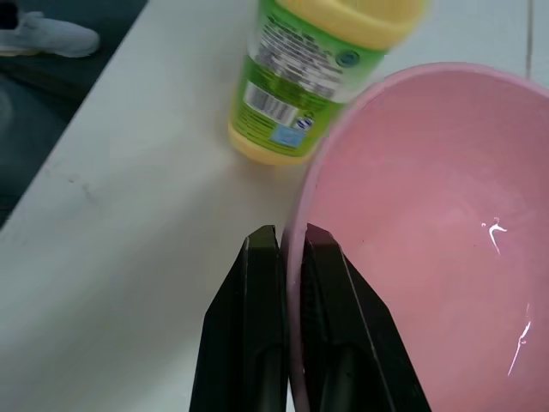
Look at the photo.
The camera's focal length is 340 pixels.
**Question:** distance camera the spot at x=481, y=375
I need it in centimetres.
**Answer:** Approximately 13.9 cm.

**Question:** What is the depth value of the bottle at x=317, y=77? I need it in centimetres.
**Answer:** Approximately 13.7 cm.

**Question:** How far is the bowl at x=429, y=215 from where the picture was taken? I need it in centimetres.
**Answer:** Approximately 14.1 cm.

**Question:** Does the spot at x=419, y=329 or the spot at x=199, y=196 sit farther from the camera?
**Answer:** The spot at x=199, y=196.

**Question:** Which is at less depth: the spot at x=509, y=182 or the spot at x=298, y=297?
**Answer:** The spot at x=298, y=297.

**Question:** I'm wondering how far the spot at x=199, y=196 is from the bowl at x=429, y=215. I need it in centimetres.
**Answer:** Approximately 12.6 cm.

